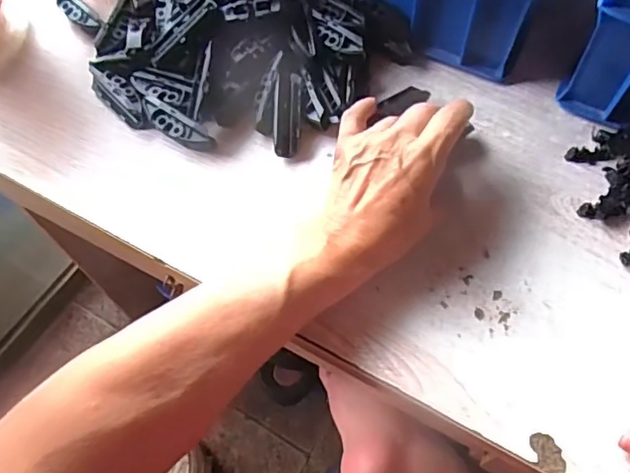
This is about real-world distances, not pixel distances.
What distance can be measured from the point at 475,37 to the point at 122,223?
324 mm

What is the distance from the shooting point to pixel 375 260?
0.366 meters

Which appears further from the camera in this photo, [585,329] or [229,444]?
[229,444]

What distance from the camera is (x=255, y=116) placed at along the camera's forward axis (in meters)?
0.450

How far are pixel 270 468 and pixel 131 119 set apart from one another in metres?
0.804

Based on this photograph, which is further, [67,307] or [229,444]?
[67,307]

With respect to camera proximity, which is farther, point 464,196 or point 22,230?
point 22,230

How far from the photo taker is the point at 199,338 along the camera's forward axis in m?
0.315

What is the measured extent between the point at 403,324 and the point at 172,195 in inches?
8.18

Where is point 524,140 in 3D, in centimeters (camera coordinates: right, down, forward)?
(17.5, -8.0, 45.3)

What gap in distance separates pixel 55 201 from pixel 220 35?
0.188 meters

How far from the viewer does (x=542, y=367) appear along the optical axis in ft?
1.196

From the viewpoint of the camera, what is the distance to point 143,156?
454mm

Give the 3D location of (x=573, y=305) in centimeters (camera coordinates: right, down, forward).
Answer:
(18.3, 4.9, 38.4)

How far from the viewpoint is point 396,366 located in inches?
14.49

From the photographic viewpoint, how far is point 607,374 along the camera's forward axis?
35.5 cm

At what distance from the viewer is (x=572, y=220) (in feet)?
1.371

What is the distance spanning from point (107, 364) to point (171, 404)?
0.133 feet

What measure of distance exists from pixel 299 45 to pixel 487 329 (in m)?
0.272

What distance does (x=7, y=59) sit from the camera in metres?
0.499

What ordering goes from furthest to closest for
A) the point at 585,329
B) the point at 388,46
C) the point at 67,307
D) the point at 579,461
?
the point at 67,307 > the point at 388,46 > the point at 585,329 > the point at 579,461

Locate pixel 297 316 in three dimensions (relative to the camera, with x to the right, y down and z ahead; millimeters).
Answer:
(-11, 51, 347)

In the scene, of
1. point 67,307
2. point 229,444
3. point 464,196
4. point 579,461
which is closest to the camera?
point 579,461
